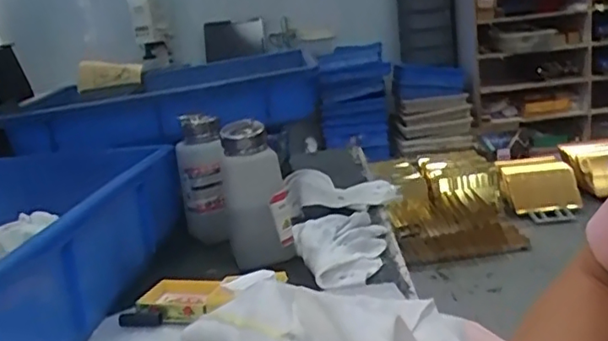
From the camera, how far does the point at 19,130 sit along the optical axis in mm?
648

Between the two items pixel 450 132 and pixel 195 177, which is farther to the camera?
pixel 450 132

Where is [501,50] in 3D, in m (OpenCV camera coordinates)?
(0.878, -0.536, 2.637)

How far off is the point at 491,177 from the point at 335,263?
2181mm

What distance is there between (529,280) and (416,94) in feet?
3.805

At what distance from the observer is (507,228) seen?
7.405 ft

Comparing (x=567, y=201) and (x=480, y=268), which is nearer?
(x=480, y=268)

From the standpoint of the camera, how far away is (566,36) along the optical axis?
2.561 metres

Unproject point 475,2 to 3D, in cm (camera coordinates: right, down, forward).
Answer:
(74.3, -73.2, 257.2)

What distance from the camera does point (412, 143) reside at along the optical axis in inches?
108.68

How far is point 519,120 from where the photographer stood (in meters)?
2.738

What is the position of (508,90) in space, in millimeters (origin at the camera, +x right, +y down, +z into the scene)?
(950, -370, 2748)

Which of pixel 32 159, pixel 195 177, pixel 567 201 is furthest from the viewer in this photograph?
pixel 567 201

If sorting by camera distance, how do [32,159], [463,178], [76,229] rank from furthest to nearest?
[463,178] > [32,159] > [76,229]

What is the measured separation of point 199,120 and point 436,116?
2.368 m

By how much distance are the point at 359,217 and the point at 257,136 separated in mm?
136

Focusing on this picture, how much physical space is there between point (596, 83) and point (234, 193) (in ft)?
8.457

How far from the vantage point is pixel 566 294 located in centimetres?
32.6

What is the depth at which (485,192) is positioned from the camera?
244.9cm

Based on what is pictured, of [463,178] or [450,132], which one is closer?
[463,178]

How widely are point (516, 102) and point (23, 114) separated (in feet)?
8.193

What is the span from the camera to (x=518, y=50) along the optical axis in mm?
2617

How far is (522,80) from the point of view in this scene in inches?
106.71
